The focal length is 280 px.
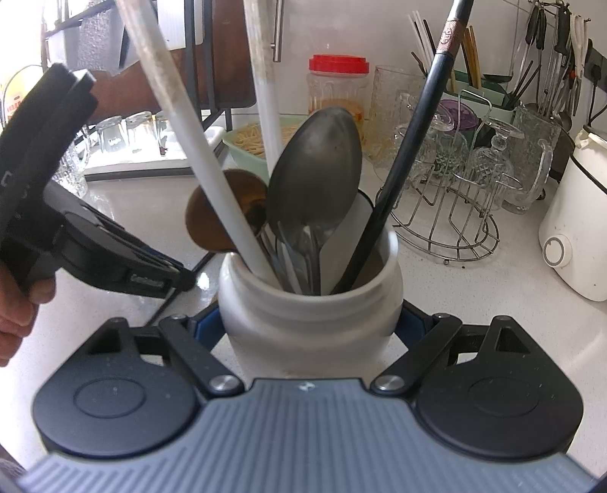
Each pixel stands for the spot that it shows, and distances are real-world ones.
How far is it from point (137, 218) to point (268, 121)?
31.4 centimetres

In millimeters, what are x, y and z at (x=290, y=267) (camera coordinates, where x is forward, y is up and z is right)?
(97, -11, -6)

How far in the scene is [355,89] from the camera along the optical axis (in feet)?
1.232

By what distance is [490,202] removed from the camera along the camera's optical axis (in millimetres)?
338

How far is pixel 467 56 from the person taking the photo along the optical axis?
324mm

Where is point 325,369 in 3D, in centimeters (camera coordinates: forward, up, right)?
(9.2, -4.8, 0.6)

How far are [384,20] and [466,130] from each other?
0.858 ft

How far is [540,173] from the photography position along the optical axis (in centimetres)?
27.4

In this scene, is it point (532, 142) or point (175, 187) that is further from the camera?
point (175, 187)

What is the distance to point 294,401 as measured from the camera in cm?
5.1

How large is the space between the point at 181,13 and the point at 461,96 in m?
0.422

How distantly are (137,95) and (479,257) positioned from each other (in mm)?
574

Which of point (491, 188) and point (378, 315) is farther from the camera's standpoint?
point (491, 188)

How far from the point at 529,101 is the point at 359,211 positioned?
54.6cm

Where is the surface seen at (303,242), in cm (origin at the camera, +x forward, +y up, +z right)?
(9.4, -0.2, -0.2)

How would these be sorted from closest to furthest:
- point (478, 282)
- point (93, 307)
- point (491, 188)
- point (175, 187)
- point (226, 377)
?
point (226, 377)
point (93, 307)
point (478, 282)
point (491, 188)
point (175, 187)

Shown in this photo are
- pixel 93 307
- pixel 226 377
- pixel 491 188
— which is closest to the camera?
pixel 226 377

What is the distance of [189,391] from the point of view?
0.050 metres

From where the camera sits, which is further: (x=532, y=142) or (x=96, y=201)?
(x=96, y=201)

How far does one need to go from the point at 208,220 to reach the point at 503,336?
0.108 meters

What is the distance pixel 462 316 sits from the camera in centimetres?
22.6

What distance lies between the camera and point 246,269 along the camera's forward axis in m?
0.091

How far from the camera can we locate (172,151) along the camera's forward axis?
41.2 cm
